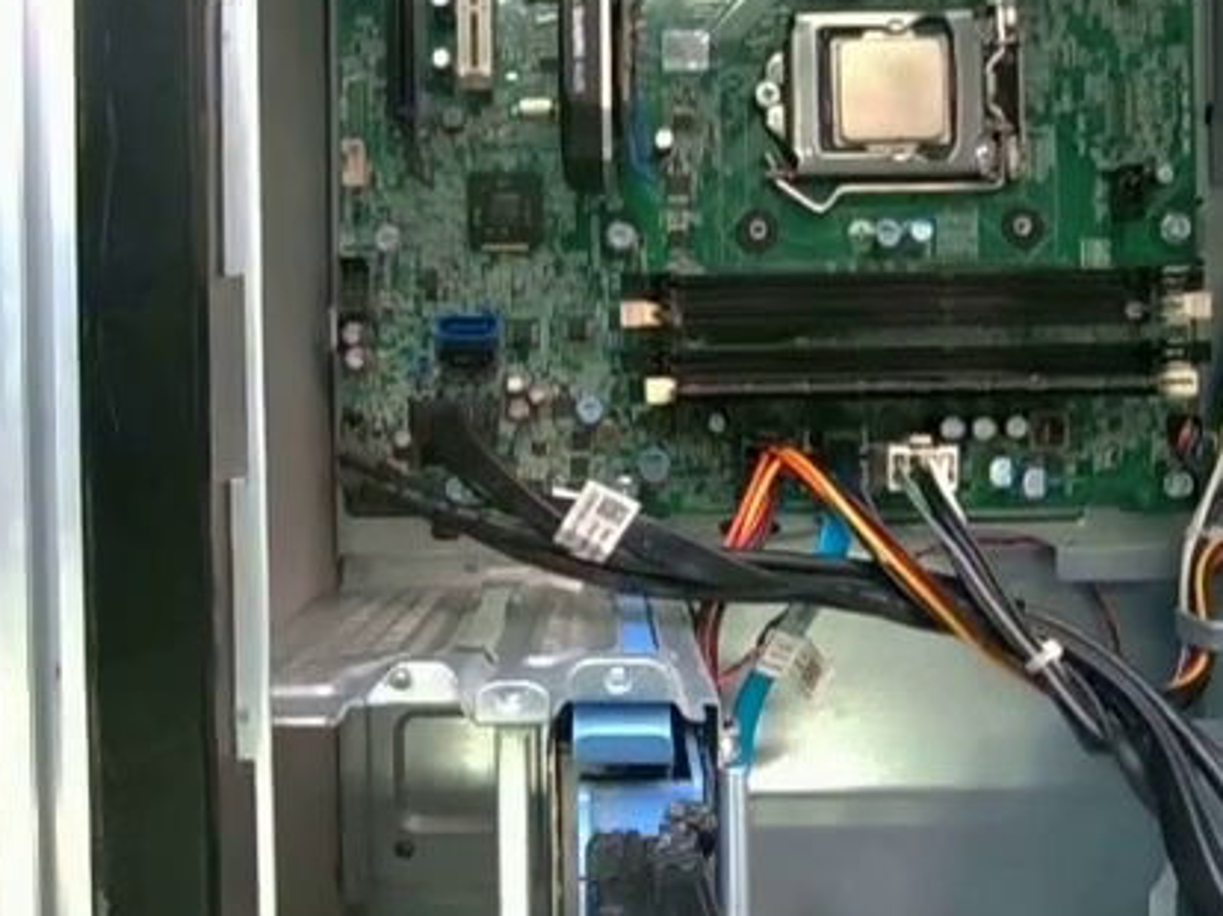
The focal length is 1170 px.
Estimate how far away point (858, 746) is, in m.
0.352
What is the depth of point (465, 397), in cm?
33.3
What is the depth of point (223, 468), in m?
0.183
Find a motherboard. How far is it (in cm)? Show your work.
Location: (769, 119)
Edges: (341, 106), (1194, 106)
Size in the image = 1194 - 341 = 853 px
Physical size ≈ 24.4 cm
Depth = focal length · physical size / size in the image = 1170 · 24.4 / 853 = 33.5 cm
